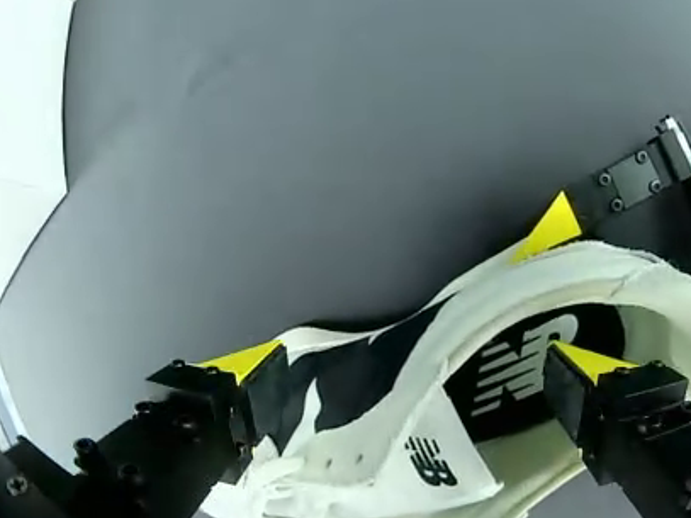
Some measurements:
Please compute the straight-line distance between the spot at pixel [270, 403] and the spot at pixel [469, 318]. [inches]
2.6 inches or so.
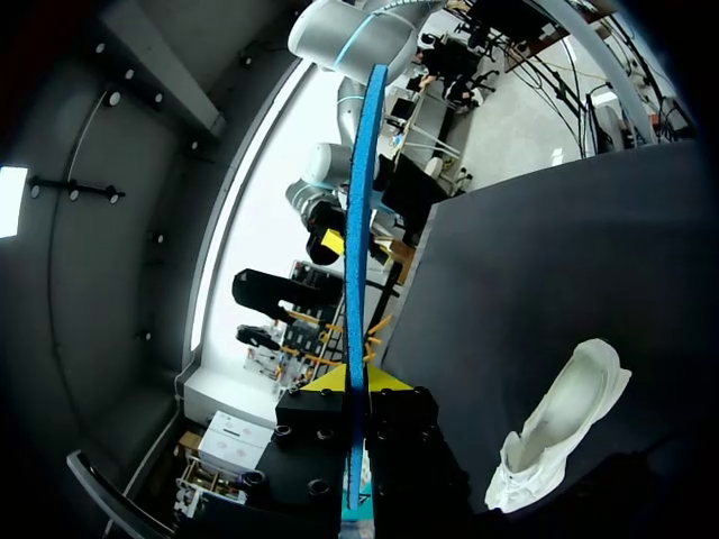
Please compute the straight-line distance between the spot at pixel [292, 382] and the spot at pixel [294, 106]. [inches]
164.9 inches or so.
